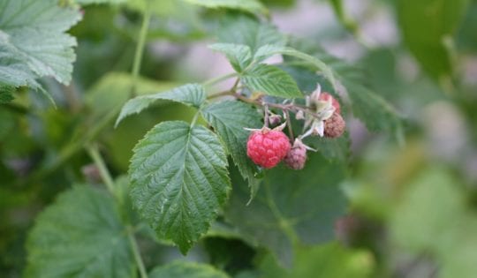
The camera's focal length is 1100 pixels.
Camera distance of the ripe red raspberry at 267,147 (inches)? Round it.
18 in

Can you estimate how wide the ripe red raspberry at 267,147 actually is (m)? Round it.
0.02 m

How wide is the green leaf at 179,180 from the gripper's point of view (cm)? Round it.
4 cm

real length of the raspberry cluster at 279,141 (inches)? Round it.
2 in

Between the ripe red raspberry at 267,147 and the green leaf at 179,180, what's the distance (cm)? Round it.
4 cm

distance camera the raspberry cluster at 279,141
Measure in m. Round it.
0.46 m

